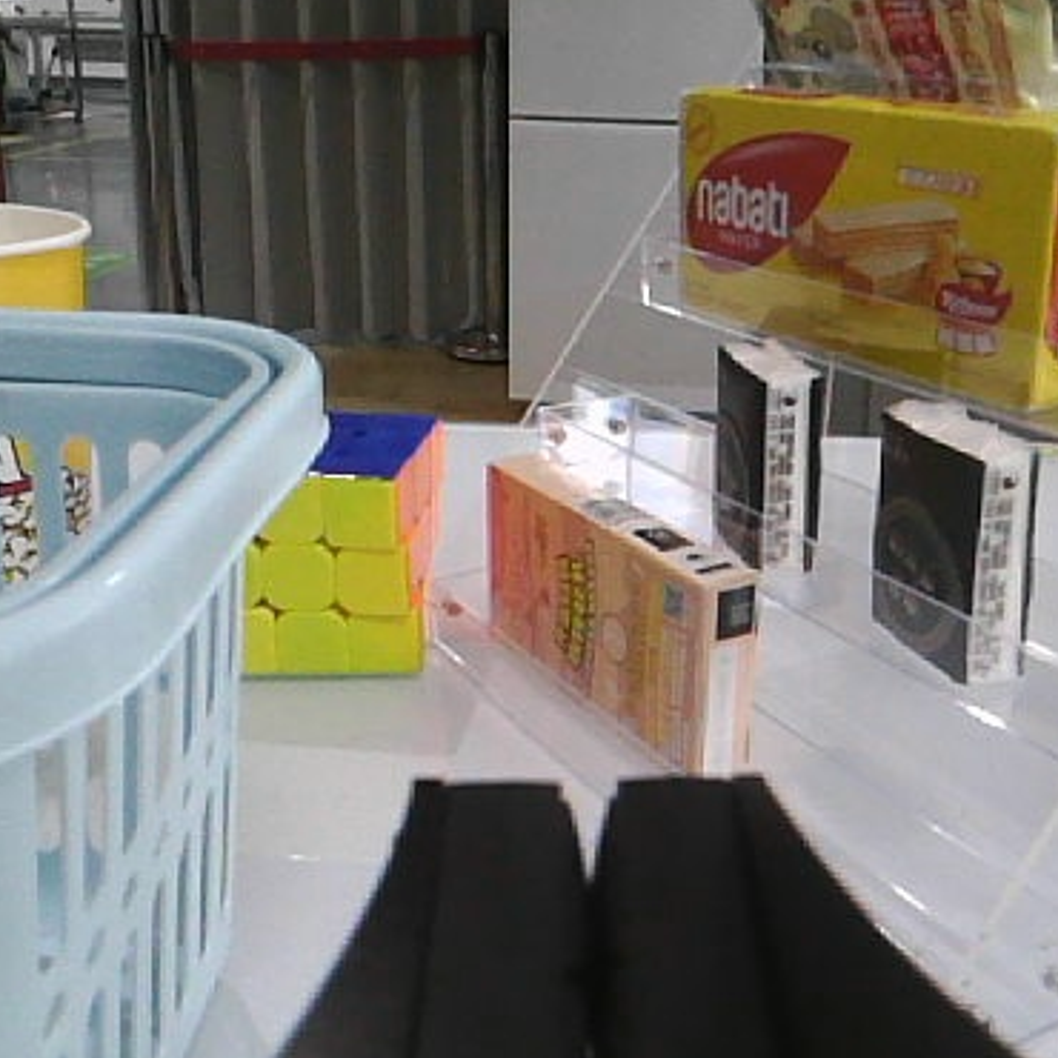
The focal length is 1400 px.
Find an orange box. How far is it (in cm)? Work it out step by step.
Position in the image: (930, 241)
Edges: (890, 368), (912, 103)
Size in pixels = sqrt((912 - 890)^2 + (368 - 103)^2) = 266 px
Physical size: about 9.1 cm
Distance = focal length * physical size / size in pixels = 1400 * 9.1 / 266 = 47.9 cm
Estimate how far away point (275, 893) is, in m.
0.452
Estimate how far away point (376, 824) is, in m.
0.489
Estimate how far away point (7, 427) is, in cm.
38.8
